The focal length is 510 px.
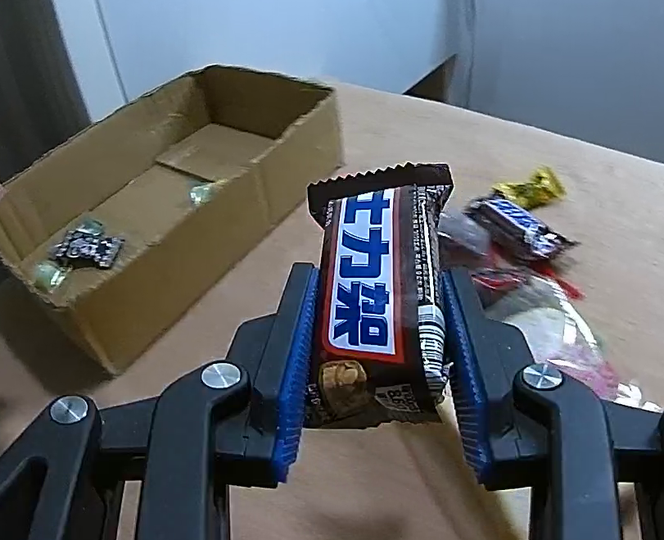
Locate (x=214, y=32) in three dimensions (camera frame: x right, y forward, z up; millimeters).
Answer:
(-119, 444, 225)

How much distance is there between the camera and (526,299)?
0.236m

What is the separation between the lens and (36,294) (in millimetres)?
242

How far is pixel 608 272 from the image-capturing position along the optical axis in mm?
279

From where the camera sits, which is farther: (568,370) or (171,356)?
(171,356)

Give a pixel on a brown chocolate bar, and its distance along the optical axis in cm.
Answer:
[380,291], 11.0 cm

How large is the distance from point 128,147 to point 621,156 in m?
0.417

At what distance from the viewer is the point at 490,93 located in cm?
84.3

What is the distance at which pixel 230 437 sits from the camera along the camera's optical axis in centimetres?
7.8

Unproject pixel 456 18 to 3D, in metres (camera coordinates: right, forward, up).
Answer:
(0.213, 0.769, 0.425)

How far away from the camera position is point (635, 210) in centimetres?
31.1

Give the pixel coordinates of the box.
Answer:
(241,167)

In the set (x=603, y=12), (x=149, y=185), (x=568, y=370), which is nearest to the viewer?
(x=568, y=370)

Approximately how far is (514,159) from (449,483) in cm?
26.0

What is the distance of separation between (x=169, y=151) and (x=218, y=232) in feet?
0.585

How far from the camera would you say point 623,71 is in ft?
2.134

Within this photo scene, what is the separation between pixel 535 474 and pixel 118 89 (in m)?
0.421

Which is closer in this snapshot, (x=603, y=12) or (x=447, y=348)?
(x=447, y=348)

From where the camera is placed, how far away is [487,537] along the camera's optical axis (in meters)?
0.190
